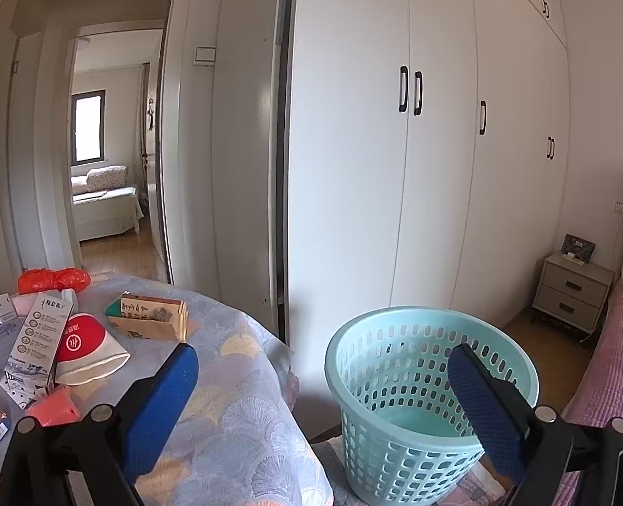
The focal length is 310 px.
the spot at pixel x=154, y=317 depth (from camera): 33.1 centimeters
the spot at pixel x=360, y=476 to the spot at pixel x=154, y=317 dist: 33.7 centimeters
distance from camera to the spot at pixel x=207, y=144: 104.2 centimeters
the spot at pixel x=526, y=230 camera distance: 137.2 centimeters
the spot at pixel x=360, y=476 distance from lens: 34.0 centimeters
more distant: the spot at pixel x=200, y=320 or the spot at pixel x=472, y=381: the spot at pixel x=200, y=320
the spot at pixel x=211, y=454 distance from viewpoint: 20.0 centimeters
